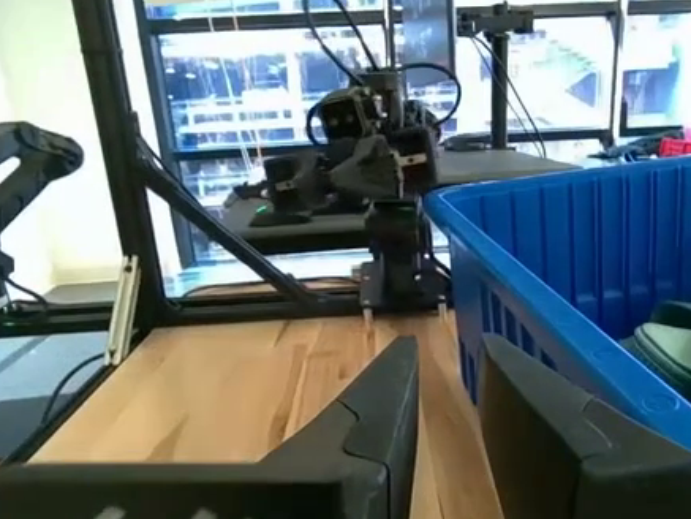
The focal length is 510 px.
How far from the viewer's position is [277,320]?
52.3 cm

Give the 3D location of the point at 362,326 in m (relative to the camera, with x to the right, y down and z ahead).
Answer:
(0.018, 0.064, 0.492)

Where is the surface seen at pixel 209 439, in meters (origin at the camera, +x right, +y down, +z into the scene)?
(-0.093, 0.124, 0.364)

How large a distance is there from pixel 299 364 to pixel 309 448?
38.8cm

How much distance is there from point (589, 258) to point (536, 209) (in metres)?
0.058

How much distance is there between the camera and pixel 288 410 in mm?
385

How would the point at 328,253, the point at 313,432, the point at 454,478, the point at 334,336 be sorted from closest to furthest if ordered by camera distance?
the point at 313,432
the point at 454,478
the point at 334,336
the point at 328,253

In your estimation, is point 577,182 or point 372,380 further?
point 577,182

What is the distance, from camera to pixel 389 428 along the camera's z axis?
6.6 centimetres

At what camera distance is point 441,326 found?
478 millimetres

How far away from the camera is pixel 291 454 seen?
0.061m

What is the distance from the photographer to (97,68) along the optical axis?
1.652 feet

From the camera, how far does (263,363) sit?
0.450 metres

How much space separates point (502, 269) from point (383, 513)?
0.559 ft

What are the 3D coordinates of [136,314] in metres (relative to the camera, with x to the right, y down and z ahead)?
(-0.202, 0.054, 0.525)

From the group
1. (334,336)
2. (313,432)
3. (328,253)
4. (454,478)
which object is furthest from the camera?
(328,253)

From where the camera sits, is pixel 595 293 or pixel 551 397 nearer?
pixel 551 397

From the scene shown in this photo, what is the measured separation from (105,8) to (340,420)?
53.3 cm

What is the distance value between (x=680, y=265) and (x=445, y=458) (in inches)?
9.15

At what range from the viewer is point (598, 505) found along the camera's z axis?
0.052m

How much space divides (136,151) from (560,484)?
521 millimetres

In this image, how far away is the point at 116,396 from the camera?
426mm
